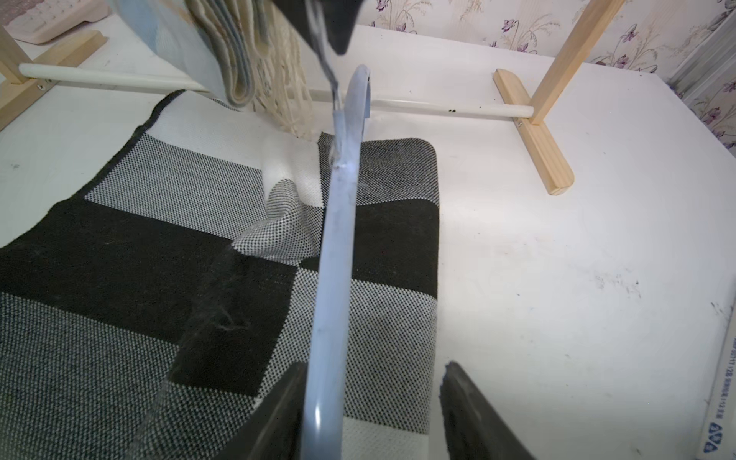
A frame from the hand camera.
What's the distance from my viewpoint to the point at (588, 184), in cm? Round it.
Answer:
29 cm
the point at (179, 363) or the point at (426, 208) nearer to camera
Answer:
the point at (179, 363)
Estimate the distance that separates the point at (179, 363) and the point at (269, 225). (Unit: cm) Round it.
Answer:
9 cm
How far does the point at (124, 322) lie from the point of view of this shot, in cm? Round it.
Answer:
16 cm
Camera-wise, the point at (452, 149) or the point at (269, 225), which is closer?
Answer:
the point at (269, 225)
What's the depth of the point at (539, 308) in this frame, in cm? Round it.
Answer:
20 cm
